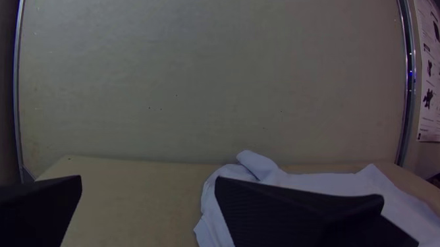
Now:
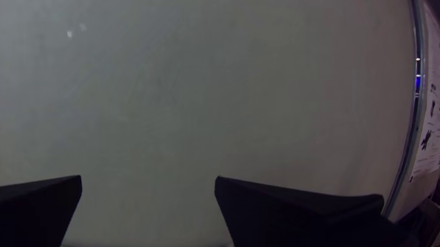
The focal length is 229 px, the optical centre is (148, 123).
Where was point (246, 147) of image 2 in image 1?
[248, 55]
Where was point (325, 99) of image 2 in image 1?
[311, 27]
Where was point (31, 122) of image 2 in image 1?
[80, 33]
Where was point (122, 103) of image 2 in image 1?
[152, 17]
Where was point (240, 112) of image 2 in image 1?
[240, 28]
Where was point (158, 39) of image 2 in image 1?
out of view
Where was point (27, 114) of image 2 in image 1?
[78, 28]
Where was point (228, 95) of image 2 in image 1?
[229, 15]
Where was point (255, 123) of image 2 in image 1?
[253, 37]
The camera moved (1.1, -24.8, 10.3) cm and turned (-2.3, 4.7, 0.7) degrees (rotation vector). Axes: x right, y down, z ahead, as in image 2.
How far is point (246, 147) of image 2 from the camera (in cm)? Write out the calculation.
Match in image 1: (248, 55)
Lens distortion: too large to triangulate
Estimated depth ≈ 43.7 cm
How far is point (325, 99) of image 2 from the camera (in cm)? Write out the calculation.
Match in image 1: (311, 27)
Lens distortion: too large to triangulate
Estimated depth ≈ 41.5 cm
